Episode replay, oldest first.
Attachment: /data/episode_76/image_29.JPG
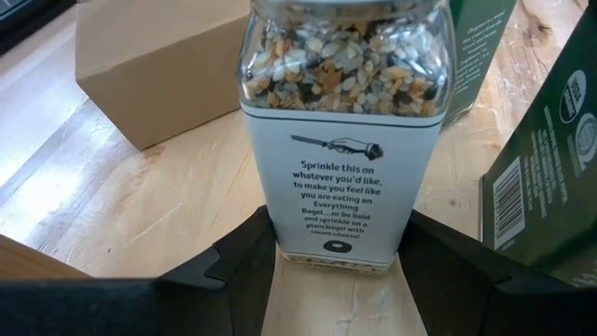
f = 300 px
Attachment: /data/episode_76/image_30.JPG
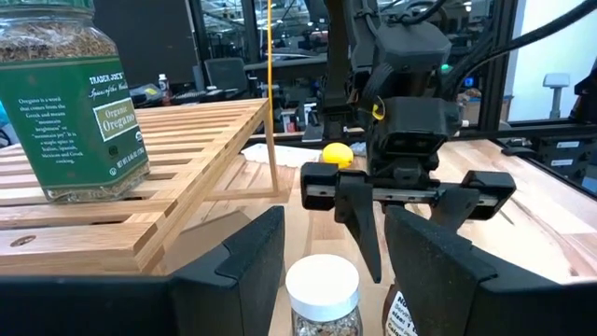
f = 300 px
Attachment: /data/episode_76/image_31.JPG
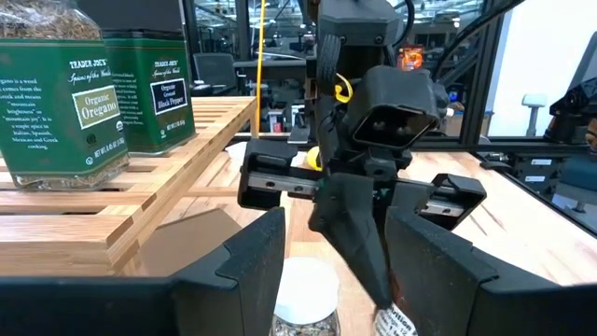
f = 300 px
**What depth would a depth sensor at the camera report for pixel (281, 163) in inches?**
7.9 in

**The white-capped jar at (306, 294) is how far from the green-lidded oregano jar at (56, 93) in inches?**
6.5 in

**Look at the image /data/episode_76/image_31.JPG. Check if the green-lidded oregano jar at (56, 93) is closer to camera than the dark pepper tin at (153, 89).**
yes

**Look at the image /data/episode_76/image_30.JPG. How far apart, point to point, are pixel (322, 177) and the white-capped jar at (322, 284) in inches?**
4.2 in

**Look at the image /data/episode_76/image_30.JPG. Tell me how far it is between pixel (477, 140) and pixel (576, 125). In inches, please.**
8.7 in

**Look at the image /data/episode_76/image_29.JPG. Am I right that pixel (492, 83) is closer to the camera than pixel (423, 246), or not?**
no

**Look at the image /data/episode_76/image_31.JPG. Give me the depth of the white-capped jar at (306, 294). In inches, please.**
7.0 in

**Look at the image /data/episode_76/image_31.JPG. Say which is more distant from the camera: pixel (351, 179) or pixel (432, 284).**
pixel (351, 179)

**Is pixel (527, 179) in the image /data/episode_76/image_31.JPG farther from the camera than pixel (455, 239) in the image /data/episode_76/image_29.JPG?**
yes

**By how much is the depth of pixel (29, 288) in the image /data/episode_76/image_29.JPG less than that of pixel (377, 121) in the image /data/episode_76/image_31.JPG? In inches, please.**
6.4 in

